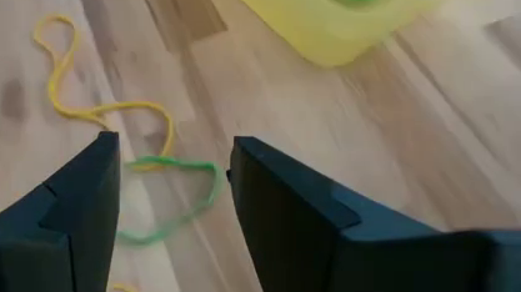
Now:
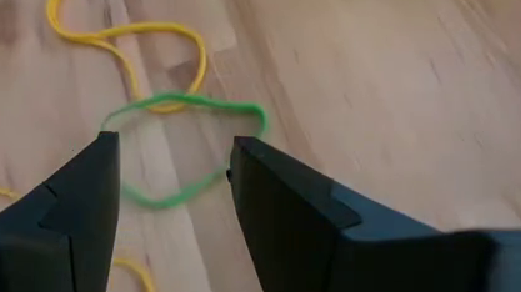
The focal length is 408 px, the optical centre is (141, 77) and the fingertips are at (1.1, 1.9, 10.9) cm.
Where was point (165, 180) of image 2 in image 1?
[146, 221]
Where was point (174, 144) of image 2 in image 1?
[152, 195]
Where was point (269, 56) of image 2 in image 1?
[219, 126]
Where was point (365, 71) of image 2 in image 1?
[286, 136]
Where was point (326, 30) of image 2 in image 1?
[259, 105]
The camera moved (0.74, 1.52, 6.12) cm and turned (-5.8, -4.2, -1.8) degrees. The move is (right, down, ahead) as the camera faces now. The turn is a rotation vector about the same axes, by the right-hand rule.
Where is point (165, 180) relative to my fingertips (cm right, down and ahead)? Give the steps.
Match in image 1: (146, 221)
Lens distortion: small
With the camera's turn undone = (146, 221) rotated by (5.8, 4.2, 1.8) degrees = (172, 177)
Shift in x = 172 - 165 = 7 px, too small to triangulate
Depth by eye ≈ 16.3 cm
Right of the camera = (x - centre x) · depth / focal length = (165 - 141) · 16.3 / 408 = 1.0 cm
Down from the camera = (y - centre y) · depth / focal length = (180 - 77) · 16.3 / 408 = 4.1 cm
From the fingertips = (right, down, depth) - fingertips = (1.0, 4.1, 16.3) - (1.1, 1.9, 10.9) = (-0.1, 2.2, 5.4) cm
Would the fingertips close on that exact spot? no
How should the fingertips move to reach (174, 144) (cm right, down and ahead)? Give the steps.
Match in image 1: (152, 195)
Lens distortion: small
With the camera's turn undone = (152, 195) rotated by (5.8, 4.2, 1.8) degrees = (178, 153)
Shift in y = 153 - 144 = 9 px, too small to triangulate
Depth by eye ≈ 16.8 cm
Right of the camera = (x - centre x) · depth / focal length = (174 - 141) · 16.8 / 408 = 1.4 cm
Down from the camera = (y - centre y) · depth / focal length = (144 - 77) · 16.8 / 408 = 2.8 cm
From the fingertips = (right, down, depth) - fingertips = (1.4, 2.8, 16.8) - (1.1, 1.9, 10.9) = (0.3, 0.9, 5.9) cm
Would the fingertips close on that exact spot? no
